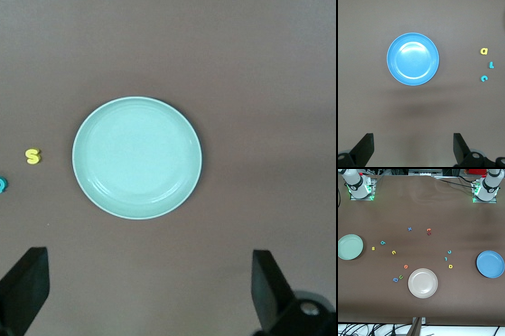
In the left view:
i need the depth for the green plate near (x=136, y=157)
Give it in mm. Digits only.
555

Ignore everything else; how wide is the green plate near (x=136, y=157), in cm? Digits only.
20

